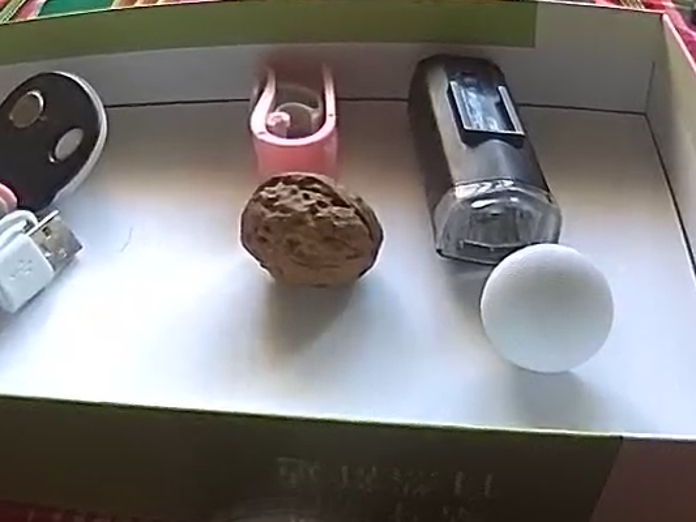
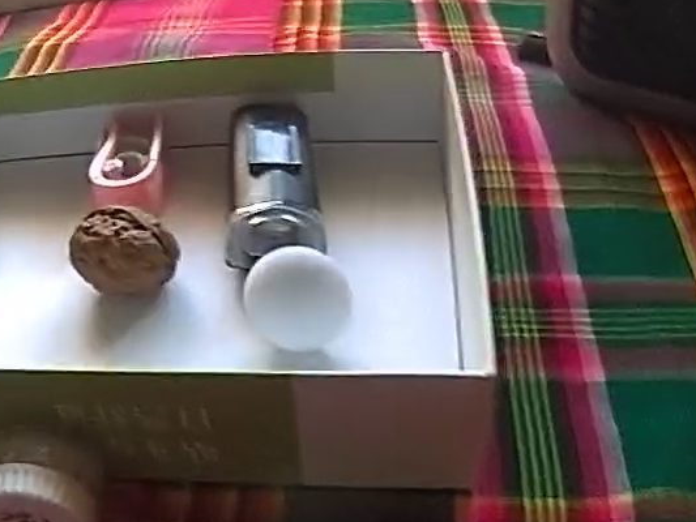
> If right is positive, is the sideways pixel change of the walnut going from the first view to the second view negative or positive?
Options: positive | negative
negative
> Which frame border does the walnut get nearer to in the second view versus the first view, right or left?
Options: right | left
left
